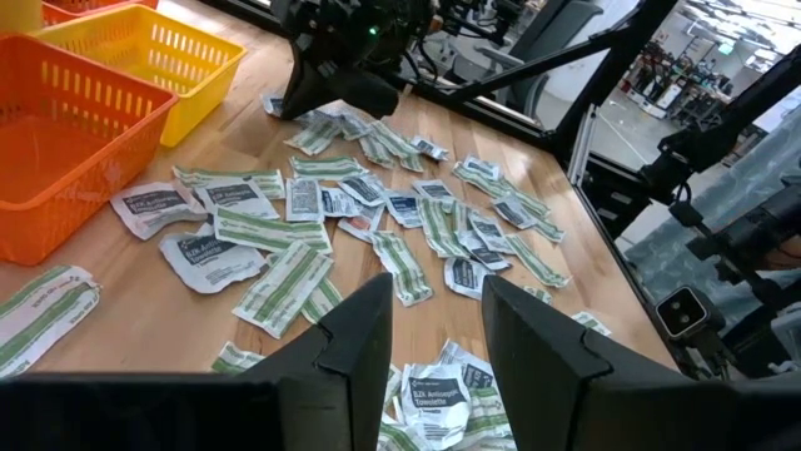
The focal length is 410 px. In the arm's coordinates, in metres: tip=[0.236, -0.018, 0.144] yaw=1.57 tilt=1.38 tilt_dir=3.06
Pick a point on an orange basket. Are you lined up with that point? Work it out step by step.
Orange basket: pixel (81, 113)
Where the gripper would land, going straight down: below the picture
Offset right in the picture ≈ -0.233 m
Offset up in the picture ≈ 0.227 m
Picture right, in the arm's axes = (cos(yaw), sin(yaw)) = (cos(1.57), sin(1.57)) = (0.001, 1.000)
Picture up, in the arm's axes = (-sin(yaw), cos(yaw)) = (-1.000, 0.001)
Move = offset right · picture right + offset up · picture up = -0.233 · (0.001, 1.000) + 0.227 · (-1.000, 0.001) = (-0.227, -0.233) m
New position = tip + move = (0.236, -0.018) + (-0.227, -0.233) = (0.009, -0.251) m
Distance to move = √((-0.227)² + (-0.233)²) = 0.325 m
Lined up (within 0.02 m)? 0.325 ≥ 0.02, so no
